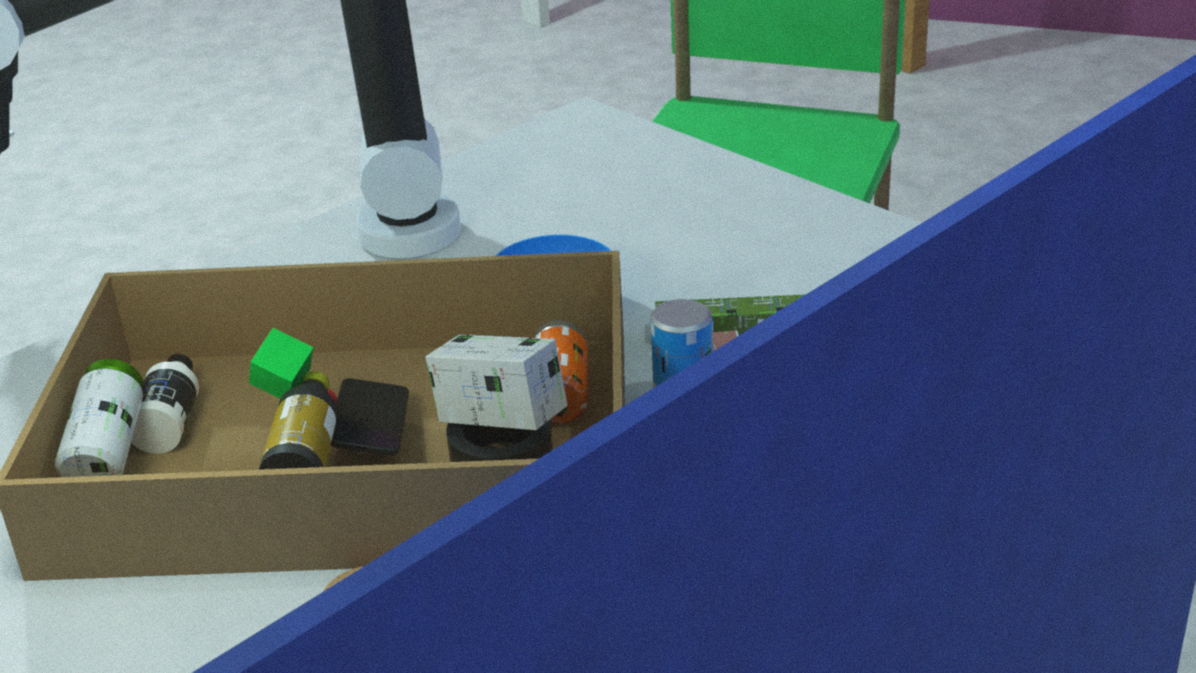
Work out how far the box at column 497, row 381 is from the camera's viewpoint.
~1.6 m
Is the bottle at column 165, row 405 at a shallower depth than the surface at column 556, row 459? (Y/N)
N
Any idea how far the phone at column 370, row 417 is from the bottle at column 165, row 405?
~0.2 m
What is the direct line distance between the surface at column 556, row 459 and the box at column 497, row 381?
~0.6 m
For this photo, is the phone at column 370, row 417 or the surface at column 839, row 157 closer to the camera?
The phone at column 370, row 417
